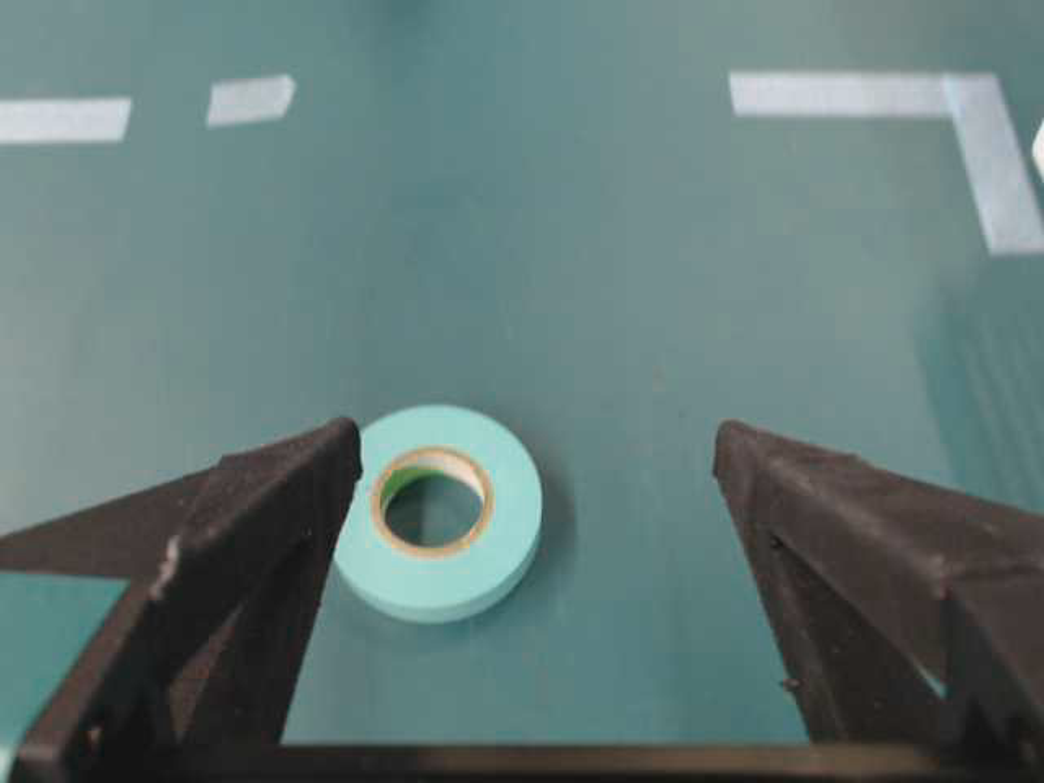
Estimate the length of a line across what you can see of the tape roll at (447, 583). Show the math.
True size ≈ 5.4 cm
Edge pixels: (419, 621), (467, 410)
Size in the image = √((467 − 419)² + (621 − 410)²) = 216 px
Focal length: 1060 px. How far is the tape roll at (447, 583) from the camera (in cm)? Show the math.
Distance from the camera = focal length × true size / size in the image = 1060 × 5.4 / 216 = 26.5 cm
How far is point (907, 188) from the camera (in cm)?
32.0
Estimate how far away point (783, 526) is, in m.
0.129
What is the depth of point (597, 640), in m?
0.250
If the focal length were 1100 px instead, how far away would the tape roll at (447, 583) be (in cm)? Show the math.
Distance from the camera = focal length × true size / size in the image = 1100 × 5.4 / 216 = 27.5 cm
